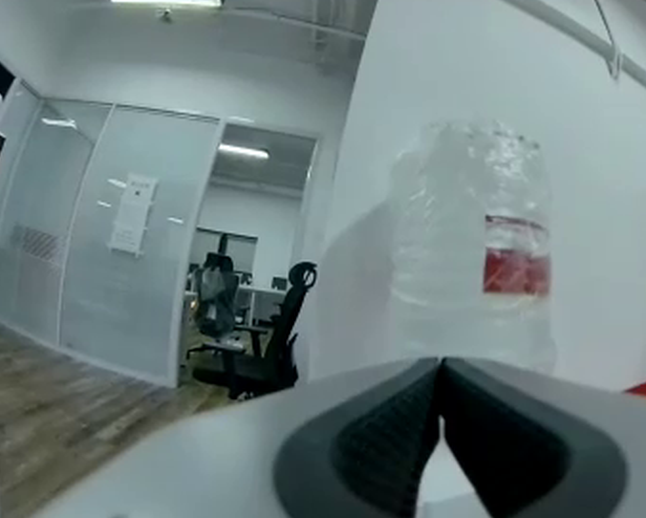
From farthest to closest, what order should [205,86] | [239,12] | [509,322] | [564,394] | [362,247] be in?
[205,86], [239,12], [362,247], [509,322], [564,394]

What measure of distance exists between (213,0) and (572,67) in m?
2.389

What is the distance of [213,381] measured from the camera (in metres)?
1.830

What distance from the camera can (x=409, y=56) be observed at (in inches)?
23.71

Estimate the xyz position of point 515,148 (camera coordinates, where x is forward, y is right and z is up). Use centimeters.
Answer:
(31.7, 25.8, 15.5)

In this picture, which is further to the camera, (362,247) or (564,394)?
(362,247)

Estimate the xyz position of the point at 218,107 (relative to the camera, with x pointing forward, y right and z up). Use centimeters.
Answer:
(252.3, -101.7, 131.2)

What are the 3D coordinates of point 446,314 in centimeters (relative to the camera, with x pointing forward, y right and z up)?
(33.9, 15.0, -7.4)

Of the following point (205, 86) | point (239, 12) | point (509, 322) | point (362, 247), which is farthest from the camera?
point (205, 86)

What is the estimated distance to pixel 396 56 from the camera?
60.2cm

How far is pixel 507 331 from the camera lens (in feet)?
1.003

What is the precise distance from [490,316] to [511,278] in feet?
0.182

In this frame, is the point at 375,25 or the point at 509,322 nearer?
the point at 509,322

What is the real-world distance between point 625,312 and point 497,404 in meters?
1.075

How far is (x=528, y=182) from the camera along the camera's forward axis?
316 millimetres

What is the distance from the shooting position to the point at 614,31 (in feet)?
1.958

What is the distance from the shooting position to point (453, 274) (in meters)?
0.336

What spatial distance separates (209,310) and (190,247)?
87.2cm

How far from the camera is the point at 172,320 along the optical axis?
8.304ft

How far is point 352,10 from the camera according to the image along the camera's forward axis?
5.584ft

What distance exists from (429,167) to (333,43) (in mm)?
2572

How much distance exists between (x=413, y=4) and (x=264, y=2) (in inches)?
75.20

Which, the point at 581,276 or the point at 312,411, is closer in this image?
the point at 312,411
